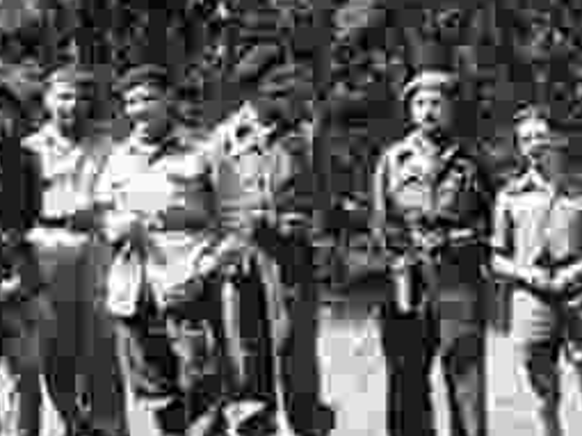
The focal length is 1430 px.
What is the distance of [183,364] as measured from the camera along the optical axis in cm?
767

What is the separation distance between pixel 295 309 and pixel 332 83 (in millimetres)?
17717

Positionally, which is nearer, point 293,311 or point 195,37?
point 293,311

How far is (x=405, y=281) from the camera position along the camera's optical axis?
314 inches

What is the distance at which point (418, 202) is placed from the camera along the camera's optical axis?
7.92 meters

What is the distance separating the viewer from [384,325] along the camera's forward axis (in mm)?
8199

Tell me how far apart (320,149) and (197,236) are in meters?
16.8

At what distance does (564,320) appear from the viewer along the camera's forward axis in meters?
7.87

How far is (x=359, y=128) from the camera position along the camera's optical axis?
2569 cm

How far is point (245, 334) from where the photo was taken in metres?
8.02

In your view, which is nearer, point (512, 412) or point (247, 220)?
point (247, 220)

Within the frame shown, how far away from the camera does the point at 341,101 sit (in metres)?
24.9

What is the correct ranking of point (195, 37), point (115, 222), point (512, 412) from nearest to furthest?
point (115, 222) < point (512, 412) < point (195, 37)

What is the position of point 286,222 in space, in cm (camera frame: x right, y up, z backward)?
(-3, -3, -802)

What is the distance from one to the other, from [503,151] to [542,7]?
12.2 ft

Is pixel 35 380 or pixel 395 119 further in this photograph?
pixel 395 119

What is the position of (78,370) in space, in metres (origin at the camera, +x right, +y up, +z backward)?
(-1.24, -0.89, -8.34)

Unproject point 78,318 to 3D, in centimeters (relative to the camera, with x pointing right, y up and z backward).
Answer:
(-124, -59, -833)

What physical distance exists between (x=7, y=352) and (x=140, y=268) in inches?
39.8

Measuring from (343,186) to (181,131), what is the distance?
1671cm

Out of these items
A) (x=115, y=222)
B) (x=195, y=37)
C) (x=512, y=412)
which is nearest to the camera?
(x=115, y=222)

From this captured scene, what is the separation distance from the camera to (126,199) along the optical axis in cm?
767

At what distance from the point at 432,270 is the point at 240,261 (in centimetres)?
106
